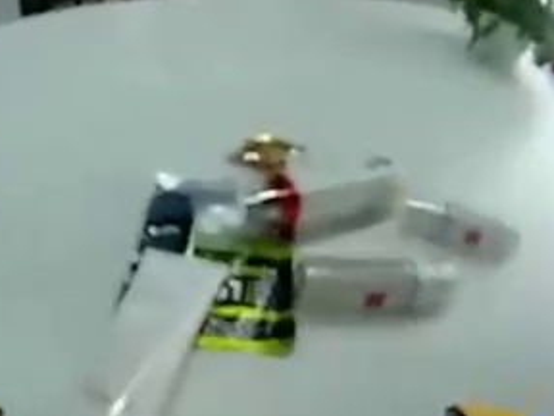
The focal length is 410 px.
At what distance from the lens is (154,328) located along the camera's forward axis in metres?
0.224

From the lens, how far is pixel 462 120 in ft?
1.869

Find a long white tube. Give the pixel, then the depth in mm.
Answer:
(125,388), 187 mm

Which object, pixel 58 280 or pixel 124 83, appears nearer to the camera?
pixel 58 280

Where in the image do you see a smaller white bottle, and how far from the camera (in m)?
[456,230], 0.337 m

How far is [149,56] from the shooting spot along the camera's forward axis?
58.5 centimetres

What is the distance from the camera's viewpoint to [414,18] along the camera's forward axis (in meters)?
1.141

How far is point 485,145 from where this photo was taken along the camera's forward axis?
1.715 feet

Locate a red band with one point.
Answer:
(285, 203)

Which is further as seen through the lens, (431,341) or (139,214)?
(139,214)

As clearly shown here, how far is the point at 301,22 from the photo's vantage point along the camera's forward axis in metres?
0.842

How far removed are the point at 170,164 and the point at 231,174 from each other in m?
0.059

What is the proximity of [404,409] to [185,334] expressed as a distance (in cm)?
14.4

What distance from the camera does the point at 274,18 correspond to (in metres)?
0.840

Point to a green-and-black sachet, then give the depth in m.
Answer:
(251, 305), 0.266 m

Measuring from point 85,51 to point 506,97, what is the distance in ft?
2.616

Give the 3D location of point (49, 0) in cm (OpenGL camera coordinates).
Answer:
(-171.6, 165.7, -254.5)

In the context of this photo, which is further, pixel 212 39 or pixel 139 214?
pixel 212 39

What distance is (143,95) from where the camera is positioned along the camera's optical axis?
48.1cm

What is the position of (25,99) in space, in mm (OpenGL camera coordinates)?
(-325, 149, -453)

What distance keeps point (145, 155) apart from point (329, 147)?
194 mm

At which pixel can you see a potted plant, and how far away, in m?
(510, 8), 0.764 m
